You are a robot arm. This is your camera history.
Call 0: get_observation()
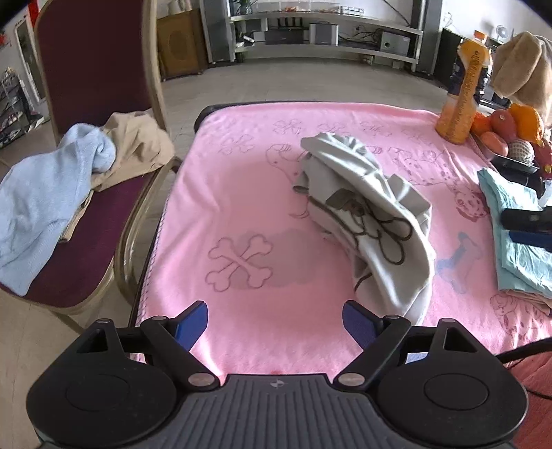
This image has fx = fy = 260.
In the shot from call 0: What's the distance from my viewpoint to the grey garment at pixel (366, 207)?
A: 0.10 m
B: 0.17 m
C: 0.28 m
C
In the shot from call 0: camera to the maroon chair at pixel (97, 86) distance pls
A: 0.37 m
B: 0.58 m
A
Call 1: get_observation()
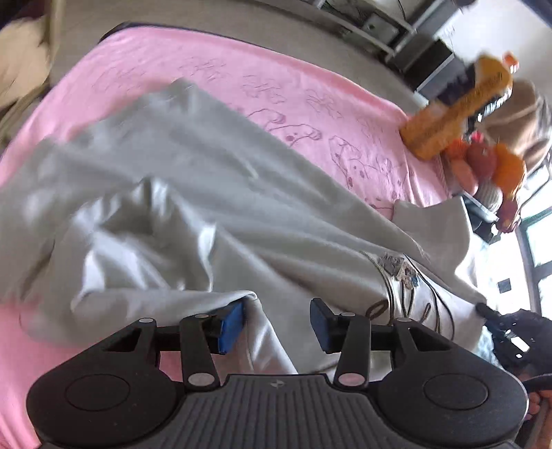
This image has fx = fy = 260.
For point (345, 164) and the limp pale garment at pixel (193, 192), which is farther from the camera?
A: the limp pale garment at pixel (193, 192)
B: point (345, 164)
B
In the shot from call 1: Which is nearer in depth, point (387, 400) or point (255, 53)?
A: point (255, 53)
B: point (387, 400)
B
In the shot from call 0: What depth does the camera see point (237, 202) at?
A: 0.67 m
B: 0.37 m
B
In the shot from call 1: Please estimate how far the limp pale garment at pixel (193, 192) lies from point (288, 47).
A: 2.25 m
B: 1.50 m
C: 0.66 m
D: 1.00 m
B
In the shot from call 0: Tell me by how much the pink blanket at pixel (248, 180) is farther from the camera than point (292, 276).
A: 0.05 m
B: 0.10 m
B
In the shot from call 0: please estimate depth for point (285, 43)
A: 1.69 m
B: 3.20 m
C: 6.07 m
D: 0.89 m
A
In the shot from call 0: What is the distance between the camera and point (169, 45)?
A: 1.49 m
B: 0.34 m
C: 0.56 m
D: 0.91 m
A
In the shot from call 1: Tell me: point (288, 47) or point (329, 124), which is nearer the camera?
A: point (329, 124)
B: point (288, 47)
A
